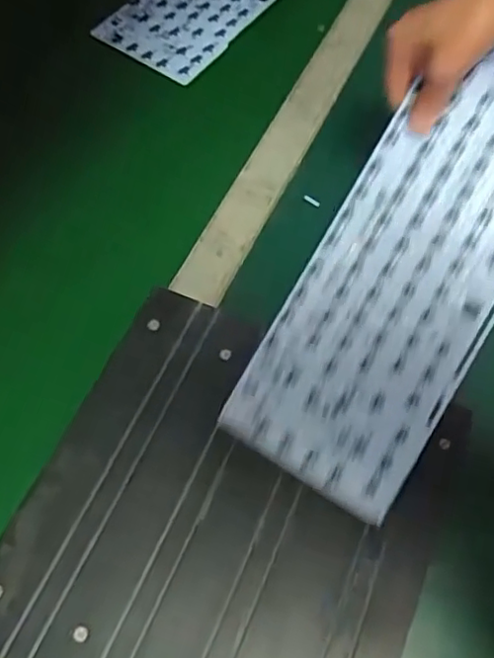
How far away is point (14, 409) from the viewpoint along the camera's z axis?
2.487 ft

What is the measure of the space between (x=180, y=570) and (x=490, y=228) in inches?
11.37

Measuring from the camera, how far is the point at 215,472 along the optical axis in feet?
1.385

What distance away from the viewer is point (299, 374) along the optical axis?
0.429 m

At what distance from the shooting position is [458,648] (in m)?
0.393

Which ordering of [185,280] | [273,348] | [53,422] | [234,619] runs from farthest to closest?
[53,422]
[185,280]
[273,348]
[234,619]

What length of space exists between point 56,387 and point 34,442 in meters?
0.063

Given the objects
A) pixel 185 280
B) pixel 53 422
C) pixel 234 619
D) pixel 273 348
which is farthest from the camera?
pixel 53 422

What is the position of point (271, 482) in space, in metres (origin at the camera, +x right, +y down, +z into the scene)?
(0.017, 0.098, 0.420)

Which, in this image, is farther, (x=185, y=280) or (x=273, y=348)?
(x=185, y=280)

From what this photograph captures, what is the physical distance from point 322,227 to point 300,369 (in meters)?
0.152

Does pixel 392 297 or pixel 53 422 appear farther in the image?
pixel 53 422

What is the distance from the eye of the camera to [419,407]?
0.405 metres

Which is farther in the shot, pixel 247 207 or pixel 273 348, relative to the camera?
pixel 247 207

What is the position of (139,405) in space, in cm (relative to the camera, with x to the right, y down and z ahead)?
(-7.2, 5.1, 45.4)

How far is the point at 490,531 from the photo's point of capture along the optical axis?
1.334ft

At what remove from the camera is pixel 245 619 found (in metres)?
0.394

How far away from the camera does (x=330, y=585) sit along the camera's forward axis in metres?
0.399

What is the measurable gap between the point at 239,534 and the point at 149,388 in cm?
11.7

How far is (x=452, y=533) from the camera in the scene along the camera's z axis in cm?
40.7

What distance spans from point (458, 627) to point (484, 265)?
0.739 ft

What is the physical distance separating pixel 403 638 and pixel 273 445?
13.8cm

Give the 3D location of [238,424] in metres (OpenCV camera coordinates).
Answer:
(-0.004, 0.063, 0.439)
